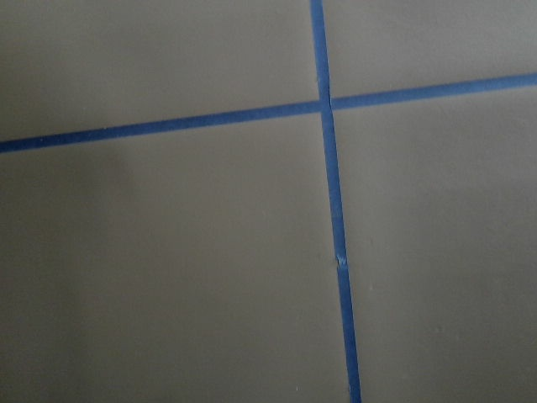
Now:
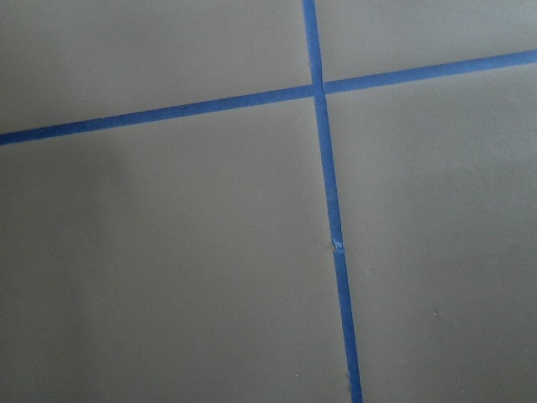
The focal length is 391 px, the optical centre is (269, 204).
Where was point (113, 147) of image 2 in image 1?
[116, 159]
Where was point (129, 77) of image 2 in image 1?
[133, 88]
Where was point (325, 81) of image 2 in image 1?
[333, 97]
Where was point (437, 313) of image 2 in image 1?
[438, 330]
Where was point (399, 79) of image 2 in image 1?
[408, 97]
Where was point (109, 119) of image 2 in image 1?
[112, 129]
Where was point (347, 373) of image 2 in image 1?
[347, 387]
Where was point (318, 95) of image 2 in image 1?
[325, 111]
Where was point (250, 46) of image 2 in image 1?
[258, 59]
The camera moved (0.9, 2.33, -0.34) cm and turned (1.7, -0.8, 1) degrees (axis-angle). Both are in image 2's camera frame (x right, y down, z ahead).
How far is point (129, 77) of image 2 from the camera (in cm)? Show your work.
Same point in image 1: (133, 88)
Lens distortion: small
Without the rotation = (133, 88) rotated by (-1.7, 0.8, -1) degrees = (138, 103)
Disparity in y = 103 - 77 = 26 px
Pixels from centre = 103 - 204 = -101 px
Depth = (focal length × move down - pixels from centre × move ahead) / disparity = (391 × 2.33 - (-101) × (-0.34)) / 26 = (911.03 - 34.34) / 26 = 876.69 / 26 = 33.7 cm
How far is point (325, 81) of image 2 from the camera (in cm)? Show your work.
Same point in image 1: (333, 97)
Lens distortion: small
Without the rotation = (333, 97) rotated by (-1.7, 0.8, -1) degrees = (336, 108)
Disparity in y = 108 - 81 = 27 px
Pixels from centre = 108 - 204 = -96 px
Depth = (focal length × move down - pixels from centre × move ahead) / disparity = (391 × 2.33 - (-96) × (-0.34)) / 27 = (911.03 - 32.64) / 27 = 878.39 / 27 = 32.5 cm
